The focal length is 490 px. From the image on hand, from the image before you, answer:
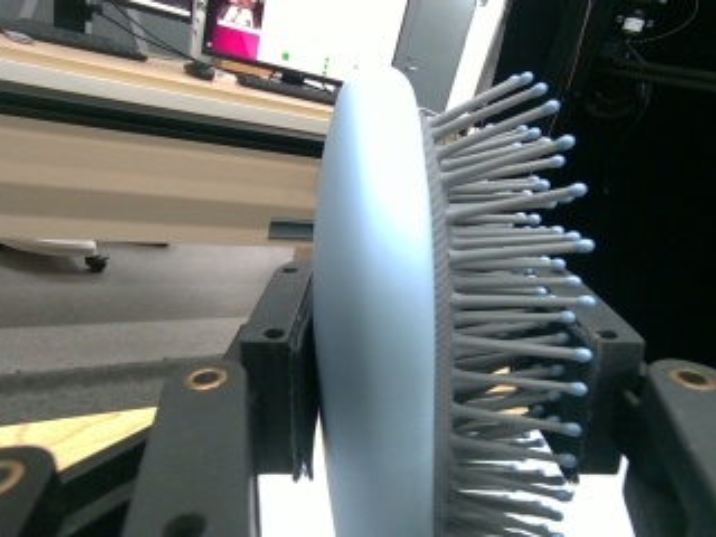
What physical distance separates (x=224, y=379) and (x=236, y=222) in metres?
1.346

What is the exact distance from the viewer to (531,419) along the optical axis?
8.1 cm

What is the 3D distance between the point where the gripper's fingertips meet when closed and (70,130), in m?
1.202

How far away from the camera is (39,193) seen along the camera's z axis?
1122mm

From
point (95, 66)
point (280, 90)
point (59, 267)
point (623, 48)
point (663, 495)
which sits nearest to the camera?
point (663, 495)

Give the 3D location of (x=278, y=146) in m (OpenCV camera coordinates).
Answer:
(-0.156, -0.240, 0.962)

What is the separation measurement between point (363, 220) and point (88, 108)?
89.4 cm

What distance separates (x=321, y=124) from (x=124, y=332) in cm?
83.5

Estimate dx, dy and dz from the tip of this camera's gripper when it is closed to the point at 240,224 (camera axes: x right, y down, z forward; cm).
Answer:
(-34.4, -13.1, 126.8)

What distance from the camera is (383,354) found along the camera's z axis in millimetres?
69

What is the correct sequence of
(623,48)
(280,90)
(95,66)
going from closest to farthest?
(95,66) < (623,48) < (280,90)

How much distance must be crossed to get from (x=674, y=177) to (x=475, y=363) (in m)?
1.274

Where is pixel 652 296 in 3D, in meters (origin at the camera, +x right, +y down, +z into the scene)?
(0.723, 0.069, 1.169)

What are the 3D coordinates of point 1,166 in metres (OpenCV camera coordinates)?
(-0.773, -0.221, 1.063)

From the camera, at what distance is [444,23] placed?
13.259 ft

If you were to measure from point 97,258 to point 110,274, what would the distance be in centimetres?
6.8

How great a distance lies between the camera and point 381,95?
8.2 centimetres

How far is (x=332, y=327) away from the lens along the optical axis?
0.076 meters

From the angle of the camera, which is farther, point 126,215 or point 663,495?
point 126,215

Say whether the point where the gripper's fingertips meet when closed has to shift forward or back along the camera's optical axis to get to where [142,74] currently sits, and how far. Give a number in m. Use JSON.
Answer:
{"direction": "forward", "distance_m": 0.981}

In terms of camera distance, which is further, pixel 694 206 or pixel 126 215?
pixel 126 215

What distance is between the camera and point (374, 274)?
7.0cm

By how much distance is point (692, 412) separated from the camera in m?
0.063

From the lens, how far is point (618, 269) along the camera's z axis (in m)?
1.248

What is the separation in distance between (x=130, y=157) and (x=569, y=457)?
49.61 inches

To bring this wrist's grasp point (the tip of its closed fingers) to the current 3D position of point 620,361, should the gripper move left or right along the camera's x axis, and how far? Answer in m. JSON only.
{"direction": "right", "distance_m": 0.030}

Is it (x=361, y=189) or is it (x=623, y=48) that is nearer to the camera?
(x=361, y=189)
